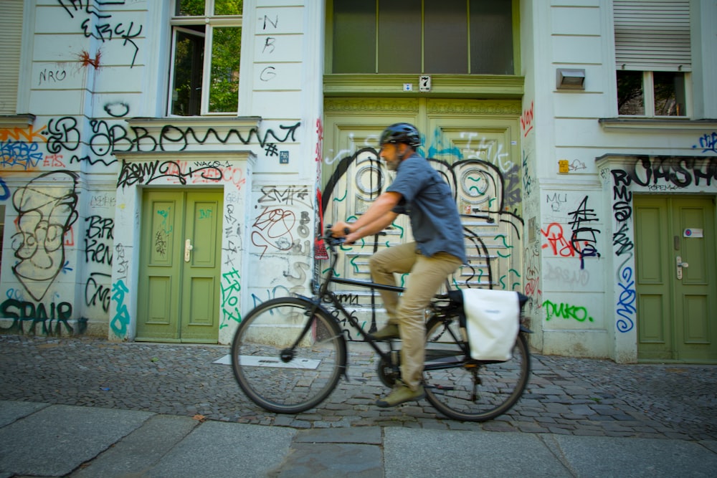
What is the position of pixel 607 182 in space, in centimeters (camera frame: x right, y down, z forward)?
(323, -73, 552)

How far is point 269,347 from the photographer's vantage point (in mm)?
2949

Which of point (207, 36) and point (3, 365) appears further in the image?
point (207, 36)

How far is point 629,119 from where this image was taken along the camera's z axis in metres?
5.77

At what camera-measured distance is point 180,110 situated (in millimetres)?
6426

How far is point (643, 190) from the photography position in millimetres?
5453

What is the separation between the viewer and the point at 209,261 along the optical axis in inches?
231

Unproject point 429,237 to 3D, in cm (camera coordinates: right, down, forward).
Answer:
(47, -1, 285)

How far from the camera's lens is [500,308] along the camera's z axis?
9.43 ft

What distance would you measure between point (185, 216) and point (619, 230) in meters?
5.75

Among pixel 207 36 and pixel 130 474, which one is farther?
pixel 207 36

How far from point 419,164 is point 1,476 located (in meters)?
2.86

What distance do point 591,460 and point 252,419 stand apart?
214cm

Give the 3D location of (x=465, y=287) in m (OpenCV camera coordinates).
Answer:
(1.55, 0.69, 6.15)

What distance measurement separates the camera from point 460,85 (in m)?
6.42

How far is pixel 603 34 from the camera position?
5914mm

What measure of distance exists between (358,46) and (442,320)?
17.2 feet

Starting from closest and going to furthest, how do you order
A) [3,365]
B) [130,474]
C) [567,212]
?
[130,474] < [3,365] < [567,212]

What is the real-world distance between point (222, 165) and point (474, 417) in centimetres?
439

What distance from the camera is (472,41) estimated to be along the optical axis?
670 centimetres

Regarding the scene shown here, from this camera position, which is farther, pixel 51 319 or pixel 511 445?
pixel 51 319

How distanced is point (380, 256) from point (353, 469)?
1.34 metres

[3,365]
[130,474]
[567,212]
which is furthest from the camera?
[567,212]
